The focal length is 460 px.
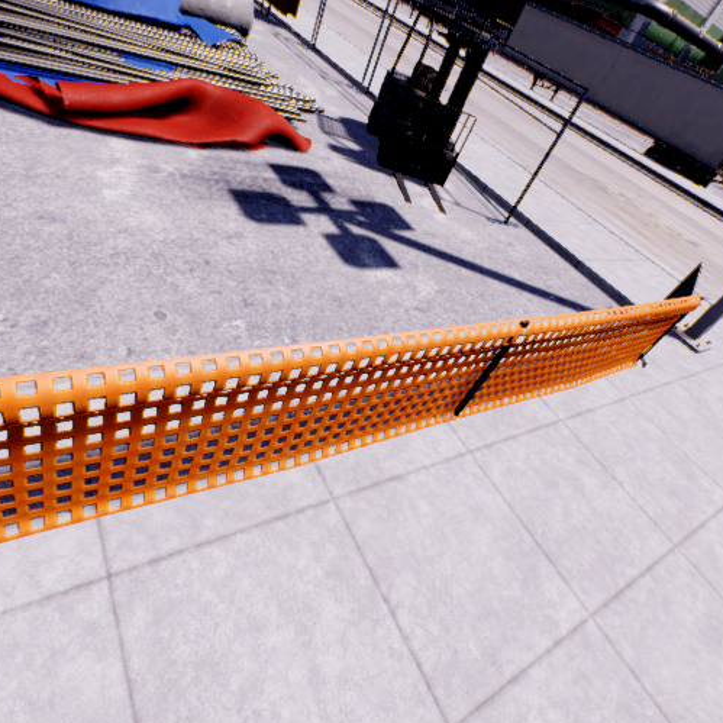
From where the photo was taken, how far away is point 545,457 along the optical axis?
391cm

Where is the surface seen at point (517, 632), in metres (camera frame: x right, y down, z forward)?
(0.89, 1.55, 2.74)

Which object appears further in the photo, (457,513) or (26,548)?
(457,513)

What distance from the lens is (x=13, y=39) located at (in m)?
6.19

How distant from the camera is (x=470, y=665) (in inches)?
98.7

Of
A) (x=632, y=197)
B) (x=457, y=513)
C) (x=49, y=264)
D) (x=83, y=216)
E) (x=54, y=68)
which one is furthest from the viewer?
(x=632, y=197)

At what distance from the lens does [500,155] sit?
37.2ft

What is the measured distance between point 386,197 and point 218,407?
573 centimetres

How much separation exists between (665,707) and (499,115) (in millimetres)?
18771

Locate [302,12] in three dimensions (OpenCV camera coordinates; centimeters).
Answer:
(-226, -1323, 1705)

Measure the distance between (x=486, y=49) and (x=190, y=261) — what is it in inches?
223

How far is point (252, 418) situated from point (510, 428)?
96.0 inches

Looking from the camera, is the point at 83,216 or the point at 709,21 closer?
the point at 83,216

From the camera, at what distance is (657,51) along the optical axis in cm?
3868

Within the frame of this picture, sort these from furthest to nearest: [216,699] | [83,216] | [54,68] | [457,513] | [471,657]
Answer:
1. [54,68]
2. [83,216]
3. [457,513]
4. [471,657]
5. [216,699]

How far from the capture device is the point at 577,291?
7.14m

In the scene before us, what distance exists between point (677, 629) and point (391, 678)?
6.92 ft

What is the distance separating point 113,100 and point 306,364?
505 cm

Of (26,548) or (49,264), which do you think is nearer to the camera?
(26,548)

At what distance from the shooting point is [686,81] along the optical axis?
21081 millimetres

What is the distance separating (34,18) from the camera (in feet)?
20.7

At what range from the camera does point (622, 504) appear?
12.6 ft

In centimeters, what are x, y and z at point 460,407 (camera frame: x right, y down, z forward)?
(78, 36, 374)
